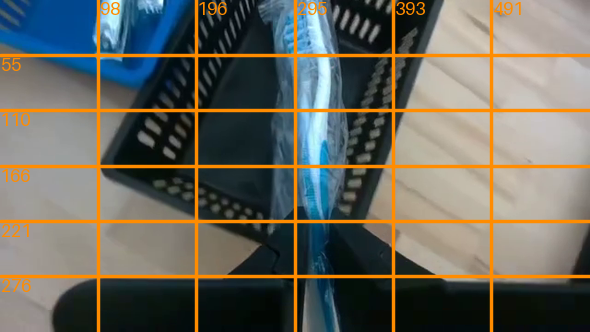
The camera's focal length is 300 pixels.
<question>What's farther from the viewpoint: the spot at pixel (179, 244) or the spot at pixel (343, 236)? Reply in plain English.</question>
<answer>The spot at pixel (179, 244) lies farther out.</answer>
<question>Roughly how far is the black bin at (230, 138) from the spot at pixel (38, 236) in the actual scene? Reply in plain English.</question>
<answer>It comes to 4.7 in.</answer>
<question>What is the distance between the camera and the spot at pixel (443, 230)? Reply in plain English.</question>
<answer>About 7.6 in.</answer>
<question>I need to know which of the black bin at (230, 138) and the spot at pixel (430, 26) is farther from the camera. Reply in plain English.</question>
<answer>Looks like the black bin at (230, 138).</answer>
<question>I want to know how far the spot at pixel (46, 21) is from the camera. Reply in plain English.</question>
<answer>The camera is 7.0 in from the spot at pixel (46, 21).</answer>
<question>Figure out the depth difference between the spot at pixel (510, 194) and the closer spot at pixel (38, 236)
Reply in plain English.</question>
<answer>Estimated 1.5 in.</answer>
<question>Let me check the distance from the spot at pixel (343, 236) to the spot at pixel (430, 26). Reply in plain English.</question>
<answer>About 5.1 in, straight-line.</answer>
